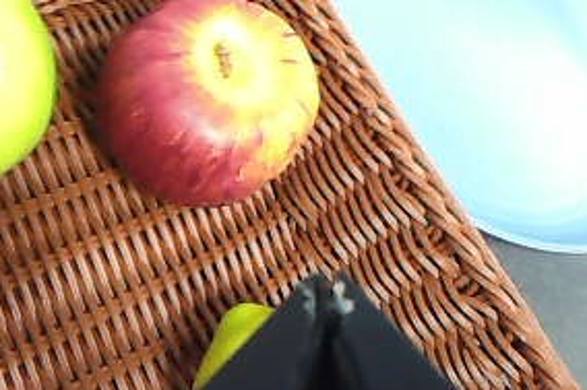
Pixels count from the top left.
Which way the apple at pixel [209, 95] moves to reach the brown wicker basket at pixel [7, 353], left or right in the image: left.
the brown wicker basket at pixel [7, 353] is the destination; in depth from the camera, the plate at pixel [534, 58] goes closer
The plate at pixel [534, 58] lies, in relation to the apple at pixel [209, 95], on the right side of it in the image.
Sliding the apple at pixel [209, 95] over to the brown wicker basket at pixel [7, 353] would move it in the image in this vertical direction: down.
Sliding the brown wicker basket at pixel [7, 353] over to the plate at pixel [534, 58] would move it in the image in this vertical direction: up.
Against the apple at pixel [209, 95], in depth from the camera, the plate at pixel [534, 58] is farther.
